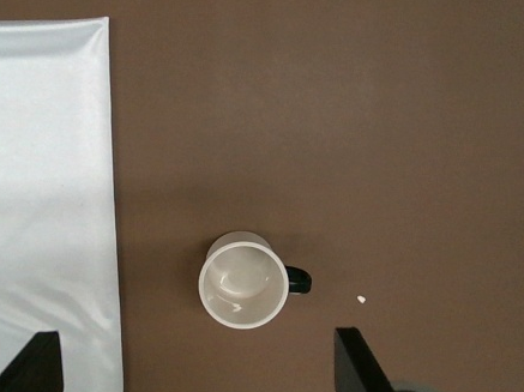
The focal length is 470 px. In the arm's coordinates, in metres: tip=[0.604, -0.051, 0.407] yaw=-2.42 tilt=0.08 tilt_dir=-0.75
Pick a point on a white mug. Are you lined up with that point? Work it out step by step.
White mug: pixel (244, 282)
Going straight down, the gripper lands at: (220, 202)
Gap right in the image ~ 0.028 m
Gap up in the image ~ -0.100 m
Image right, in the arm's axes = (cos(yaw), sin(yaw)) = (cos(-2.42), sin(-2.42)) = (-0.751, -0.661)
Image up, in the arm's axes = (-sin(yaw), cos(yaw)) = (0.661, -0.751)
Move = gap right * image right + gap up * image up = 0.028 * (-0.751, -0.661) + (-0.100) * (0.661, -0.751) = (-0.087, 0.057) m
New position = tip + move = (0.604, -0.051) + (-0.087, 0.057) = (0.517, 0.006) m
Distance to move = sqrt((-0.087)**2 + 0.057**2) = 0.104 m
Lined up (within 0.02 m)? 0.104 >= 0.02, so no
